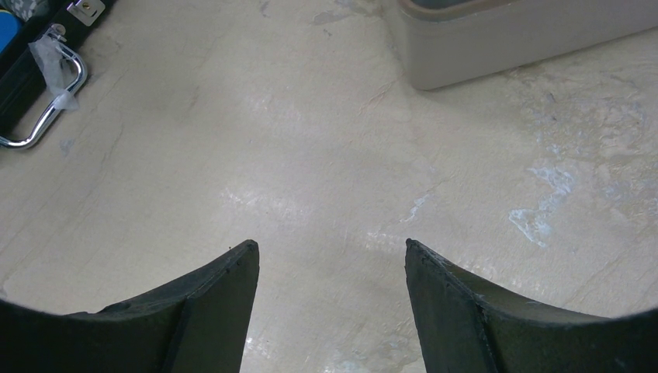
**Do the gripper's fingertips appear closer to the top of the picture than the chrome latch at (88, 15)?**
No.

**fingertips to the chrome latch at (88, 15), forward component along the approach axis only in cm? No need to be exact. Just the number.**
27

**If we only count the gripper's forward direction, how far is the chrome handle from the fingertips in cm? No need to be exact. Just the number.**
17

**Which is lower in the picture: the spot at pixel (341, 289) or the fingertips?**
The spot at pixel (341, 289).

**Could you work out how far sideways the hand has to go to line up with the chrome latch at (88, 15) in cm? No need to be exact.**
left 24

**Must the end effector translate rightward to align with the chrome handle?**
No.

